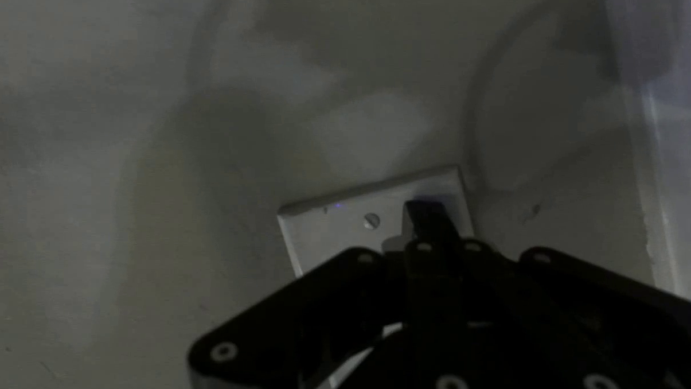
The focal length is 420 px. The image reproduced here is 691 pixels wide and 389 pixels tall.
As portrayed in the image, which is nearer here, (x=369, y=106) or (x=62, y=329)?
(x=369, y=106)

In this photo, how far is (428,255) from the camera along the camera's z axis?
4.92 inches

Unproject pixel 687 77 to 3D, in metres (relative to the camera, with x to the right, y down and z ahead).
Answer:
(0.130, -0.045, 0.158)

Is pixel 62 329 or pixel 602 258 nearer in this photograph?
pixel 602 258

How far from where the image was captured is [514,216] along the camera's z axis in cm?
17.5

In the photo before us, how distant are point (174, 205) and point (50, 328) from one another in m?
0.099

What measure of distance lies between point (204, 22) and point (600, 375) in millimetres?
181

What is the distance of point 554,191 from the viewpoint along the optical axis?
0.562 ft

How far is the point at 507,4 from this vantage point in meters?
0.162

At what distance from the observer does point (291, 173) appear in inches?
7.28

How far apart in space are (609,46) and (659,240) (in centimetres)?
8.0

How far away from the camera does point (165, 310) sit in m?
0.207

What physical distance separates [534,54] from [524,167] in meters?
0.044

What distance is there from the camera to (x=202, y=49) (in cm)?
18.1

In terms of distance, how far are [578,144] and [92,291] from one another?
0.763 ft

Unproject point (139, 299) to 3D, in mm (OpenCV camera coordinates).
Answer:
(-101, 52, 208)

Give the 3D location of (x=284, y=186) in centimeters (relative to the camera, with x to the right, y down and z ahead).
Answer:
(-2.7, -0.3, 18.7)

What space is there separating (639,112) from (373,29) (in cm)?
10.9

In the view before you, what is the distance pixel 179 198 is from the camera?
19.5 cm

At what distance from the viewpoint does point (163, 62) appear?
184 millimetres
